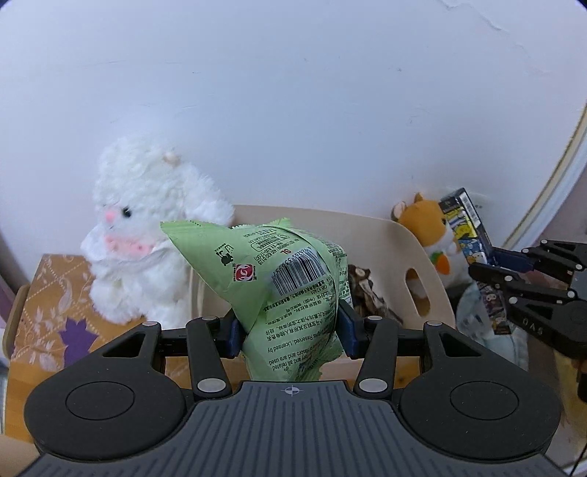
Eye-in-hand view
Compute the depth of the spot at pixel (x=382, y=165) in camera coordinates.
That's 370 mm.
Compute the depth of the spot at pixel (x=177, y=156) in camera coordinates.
That's 239 mm.
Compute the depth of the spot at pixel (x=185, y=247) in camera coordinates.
That's 109 mm.
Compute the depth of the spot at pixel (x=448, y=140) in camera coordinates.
That's 350 mm.
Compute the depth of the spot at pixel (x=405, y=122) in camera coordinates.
That's 320 mm.
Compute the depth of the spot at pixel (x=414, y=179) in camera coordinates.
That's 399 mm.
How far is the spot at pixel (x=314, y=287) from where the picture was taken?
The camera is 114 mm from the spot at pixel (x=314, y=287).
